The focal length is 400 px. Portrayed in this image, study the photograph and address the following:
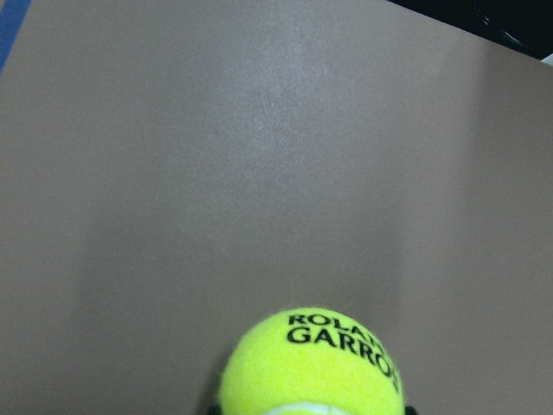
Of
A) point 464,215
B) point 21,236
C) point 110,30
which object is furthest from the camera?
point 464,215

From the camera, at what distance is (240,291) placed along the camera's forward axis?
185 millimetres

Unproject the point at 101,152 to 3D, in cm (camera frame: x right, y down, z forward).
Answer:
(-8.0, -2.4, 18.2)

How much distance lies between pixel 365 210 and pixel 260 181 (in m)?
0.056

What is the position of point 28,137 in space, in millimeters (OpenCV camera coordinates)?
(-110, -31, 177)

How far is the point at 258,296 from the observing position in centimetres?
18.6

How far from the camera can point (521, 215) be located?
223 mm

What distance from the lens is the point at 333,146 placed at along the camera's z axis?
20.6 cm

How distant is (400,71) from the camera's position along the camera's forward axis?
22.1 cm

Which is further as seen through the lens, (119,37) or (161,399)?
(119,37)

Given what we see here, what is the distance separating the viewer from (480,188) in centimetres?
22.1

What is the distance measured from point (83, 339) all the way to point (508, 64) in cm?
27.1

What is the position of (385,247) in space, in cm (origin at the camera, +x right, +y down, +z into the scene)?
(5.6, 2.1, 20.3)

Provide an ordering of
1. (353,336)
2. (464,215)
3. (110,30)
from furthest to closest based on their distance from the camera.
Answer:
(464,215), (110,30), (353,336)

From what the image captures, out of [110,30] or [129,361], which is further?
[110,30]

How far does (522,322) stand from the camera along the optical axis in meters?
0.212

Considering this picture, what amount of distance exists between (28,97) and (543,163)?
0.274 m

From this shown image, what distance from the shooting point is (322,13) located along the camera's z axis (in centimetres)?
21.7

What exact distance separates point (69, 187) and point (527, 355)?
9.57 inches

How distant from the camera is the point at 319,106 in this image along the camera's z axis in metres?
0.208

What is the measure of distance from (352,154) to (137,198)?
10.8cm

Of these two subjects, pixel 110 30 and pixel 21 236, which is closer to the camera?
pixel 21 236

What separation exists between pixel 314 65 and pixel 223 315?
0.443ft
